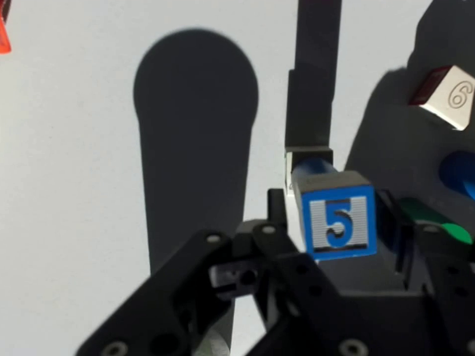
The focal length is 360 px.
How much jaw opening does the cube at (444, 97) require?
1.3 inches
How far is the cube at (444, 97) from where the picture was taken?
8.8 inches
